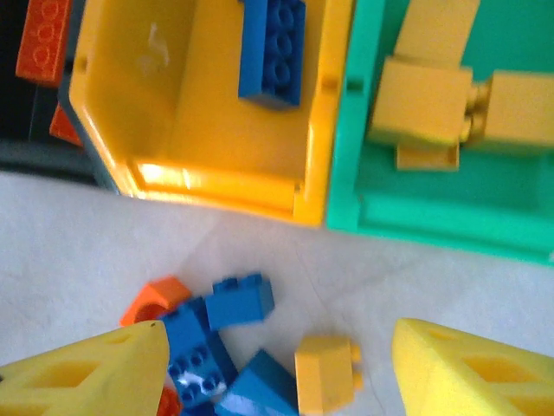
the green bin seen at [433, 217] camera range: 15.5 cm
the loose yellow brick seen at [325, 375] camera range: 17.7 cm
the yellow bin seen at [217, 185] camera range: 17.9 cm
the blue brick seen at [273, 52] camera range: 18.6 cm
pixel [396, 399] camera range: 19.6 cm
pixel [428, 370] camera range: 7.3 cm
